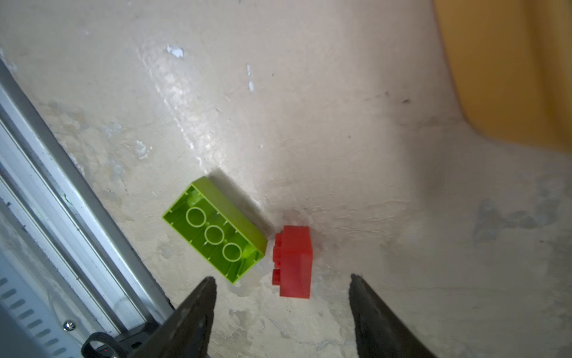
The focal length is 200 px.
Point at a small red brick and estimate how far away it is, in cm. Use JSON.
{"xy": [294, 262], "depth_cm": 12.3}
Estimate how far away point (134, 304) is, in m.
0.17
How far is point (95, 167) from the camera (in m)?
0.15
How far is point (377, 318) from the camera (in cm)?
6.9
